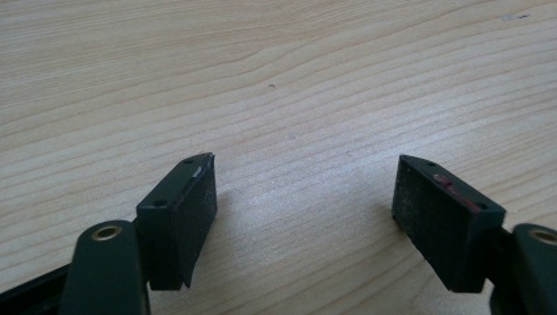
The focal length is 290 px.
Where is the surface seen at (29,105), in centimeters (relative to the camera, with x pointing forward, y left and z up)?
(13.2, 11.6, 2.4)

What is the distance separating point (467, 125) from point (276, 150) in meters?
0.088

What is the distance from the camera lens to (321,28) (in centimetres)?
16.0

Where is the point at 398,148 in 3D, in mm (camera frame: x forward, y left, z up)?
(124, -52, 4)

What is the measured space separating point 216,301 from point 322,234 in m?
0.044

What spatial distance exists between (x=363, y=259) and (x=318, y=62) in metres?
0.097

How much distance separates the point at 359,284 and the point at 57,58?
0.584ft

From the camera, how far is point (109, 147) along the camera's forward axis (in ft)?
0.400

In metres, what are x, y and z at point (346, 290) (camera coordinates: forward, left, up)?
(0.097, -0.023, -0.046)

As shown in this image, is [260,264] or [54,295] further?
[260,264]

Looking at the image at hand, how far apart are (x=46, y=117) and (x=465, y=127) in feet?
0.627

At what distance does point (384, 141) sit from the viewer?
0.412 feet

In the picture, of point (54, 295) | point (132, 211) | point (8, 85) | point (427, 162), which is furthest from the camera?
point (8, 85)

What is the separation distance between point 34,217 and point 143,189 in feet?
0.133

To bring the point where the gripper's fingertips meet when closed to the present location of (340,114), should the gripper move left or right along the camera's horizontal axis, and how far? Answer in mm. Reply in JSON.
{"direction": "right", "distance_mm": 19}

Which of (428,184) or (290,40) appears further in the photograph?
(290,40)

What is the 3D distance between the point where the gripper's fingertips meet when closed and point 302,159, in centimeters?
1.0

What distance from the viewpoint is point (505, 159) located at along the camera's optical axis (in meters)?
0.122

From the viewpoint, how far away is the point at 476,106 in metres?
0.135

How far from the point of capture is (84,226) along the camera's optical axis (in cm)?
10.6

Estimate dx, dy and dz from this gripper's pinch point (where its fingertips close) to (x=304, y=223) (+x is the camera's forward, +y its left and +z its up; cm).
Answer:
(-0.6, 0.0, -1.8)

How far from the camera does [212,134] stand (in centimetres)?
12.6

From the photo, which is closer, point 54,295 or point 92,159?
point 54,295

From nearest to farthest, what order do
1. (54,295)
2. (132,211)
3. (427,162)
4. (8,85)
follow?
(54,295) → (427,162) → (132,211) → (8,85)

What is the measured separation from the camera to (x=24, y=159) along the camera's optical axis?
0.389 feet

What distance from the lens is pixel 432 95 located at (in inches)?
5.44

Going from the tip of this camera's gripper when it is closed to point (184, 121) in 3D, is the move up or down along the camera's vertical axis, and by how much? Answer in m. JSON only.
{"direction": "up", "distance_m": 0.024}
